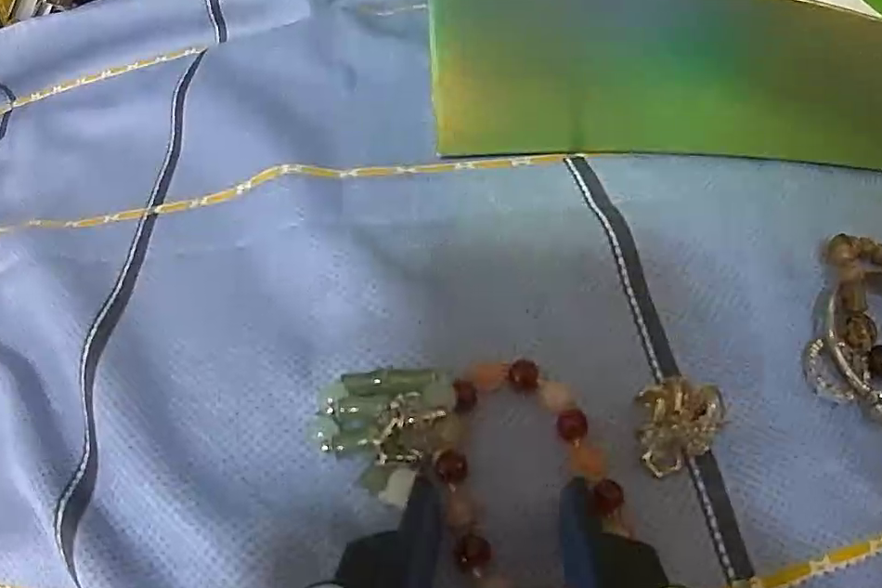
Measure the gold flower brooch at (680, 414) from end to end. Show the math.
True span ≈ 2.4 cm
Endpoints: (679, 375), (682, 470)
Apparent span = √((682 − 679)² + (470 − 375)²) = 95 px
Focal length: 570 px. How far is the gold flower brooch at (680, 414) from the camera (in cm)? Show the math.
Distance = focal length × true span / apparent span = 570 × 2.4 / 95 = 14.4 cm
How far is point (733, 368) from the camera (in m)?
0.152
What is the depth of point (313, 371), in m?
0.147
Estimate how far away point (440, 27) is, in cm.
15.4
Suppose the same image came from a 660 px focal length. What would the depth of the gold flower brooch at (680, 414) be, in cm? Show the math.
Distance = focal length × true span / apparent span = 660 × 2.4 / 95 = 16.7 cm
